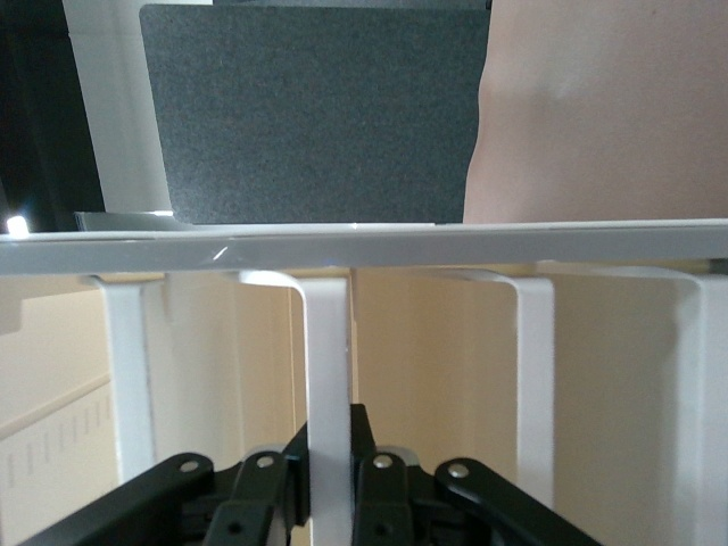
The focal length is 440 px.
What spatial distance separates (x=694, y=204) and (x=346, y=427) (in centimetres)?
18.2

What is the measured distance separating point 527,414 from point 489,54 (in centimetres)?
44.7

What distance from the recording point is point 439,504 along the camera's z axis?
0.11m

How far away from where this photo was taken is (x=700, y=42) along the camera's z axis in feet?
0.63

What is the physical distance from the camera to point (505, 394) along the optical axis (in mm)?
178

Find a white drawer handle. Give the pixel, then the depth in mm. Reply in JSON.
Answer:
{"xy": [328, 354], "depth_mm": 126}

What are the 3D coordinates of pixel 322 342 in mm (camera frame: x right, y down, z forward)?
(-13, 19, 126)

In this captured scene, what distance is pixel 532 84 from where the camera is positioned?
1.199ft

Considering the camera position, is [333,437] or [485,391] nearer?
[333,437]

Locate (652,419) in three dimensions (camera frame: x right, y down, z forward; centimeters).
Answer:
(12.0, 6.0, 18.4)

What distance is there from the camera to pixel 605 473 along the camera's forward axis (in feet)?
0.72

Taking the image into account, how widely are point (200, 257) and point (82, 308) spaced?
11.1cm

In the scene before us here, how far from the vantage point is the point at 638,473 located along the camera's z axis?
196mm

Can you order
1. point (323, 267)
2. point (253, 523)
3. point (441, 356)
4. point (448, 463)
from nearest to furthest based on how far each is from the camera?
1. point (253, 523)
2. point (448, 463)
3. point (323, 267)
4. point (441, 356)

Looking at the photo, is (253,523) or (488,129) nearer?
(253,523)

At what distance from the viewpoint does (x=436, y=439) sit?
24.1 centimetres

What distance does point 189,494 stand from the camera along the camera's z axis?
0.339ft

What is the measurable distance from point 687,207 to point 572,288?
61mm
